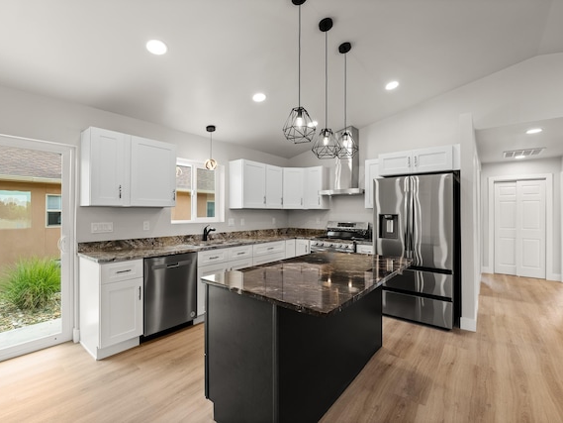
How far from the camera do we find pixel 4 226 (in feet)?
8.83

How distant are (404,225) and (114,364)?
10.9 ft

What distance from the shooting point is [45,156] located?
2.89 metres

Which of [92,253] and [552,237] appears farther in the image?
[552,237]

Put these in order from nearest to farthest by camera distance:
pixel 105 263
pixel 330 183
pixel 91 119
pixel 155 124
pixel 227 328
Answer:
pixel 227 328, pixel 105 263, pixel 91 119, pixel 155 124, pixel 330 183

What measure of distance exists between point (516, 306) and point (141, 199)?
5.17 metres

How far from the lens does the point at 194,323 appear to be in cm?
342

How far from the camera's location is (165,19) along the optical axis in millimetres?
2191

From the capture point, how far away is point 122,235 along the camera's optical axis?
337 centimetres

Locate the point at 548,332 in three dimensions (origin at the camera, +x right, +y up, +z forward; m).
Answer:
(2.99, -1.35, 3.15)

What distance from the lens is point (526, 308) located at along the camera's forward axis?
3904mm

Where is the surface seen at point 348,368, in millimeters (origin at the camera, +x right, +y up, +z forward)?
(534, -1235, 2249)

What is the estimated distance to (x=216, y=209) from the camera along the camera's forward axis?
461 cm

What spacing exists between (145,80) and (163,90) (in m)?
0.22

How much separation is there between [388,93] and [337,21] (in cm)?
166

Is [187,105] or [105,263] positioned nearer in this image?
[105,263]

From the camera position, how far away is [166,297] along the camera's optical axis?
3.06 meters

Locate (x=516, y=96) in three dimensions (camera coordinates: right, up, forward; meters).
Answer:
(2.91, 1.41, 3.48)

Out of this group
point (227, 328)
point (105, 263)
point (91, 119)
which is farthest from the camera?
point (91, 119)

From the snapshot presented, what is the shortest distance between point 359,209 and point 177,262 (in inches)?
124

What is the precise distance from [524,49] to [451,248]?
7.94ft

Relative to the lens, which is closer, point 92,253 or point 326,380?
point 326,380

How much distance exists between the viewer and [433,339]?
304 cm
